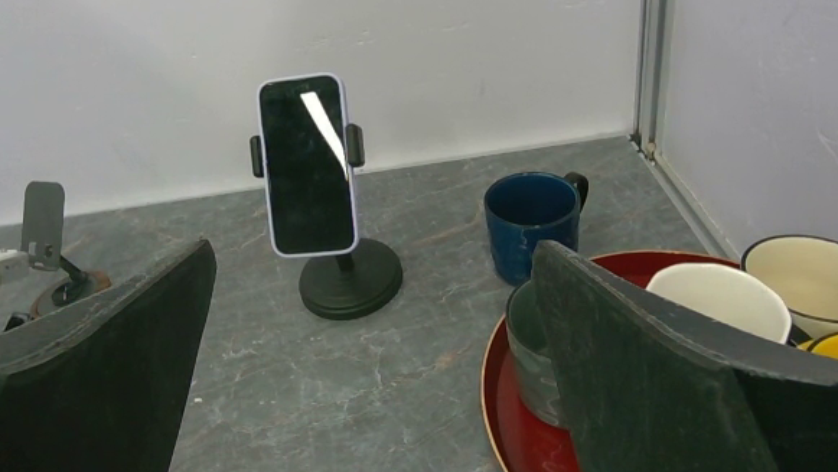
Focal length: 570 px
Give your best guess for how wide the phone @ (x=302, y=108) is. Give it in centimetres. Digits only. 7.2
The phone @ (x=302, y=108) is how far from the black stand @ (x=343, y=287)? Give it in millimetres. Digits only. 210
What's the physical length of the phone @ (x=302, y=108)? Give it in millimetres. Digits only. 148
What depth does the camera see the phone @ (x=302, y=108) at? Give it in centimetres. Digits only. 46.3
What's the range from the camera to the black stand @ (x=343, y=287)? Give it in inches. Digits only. 22.9
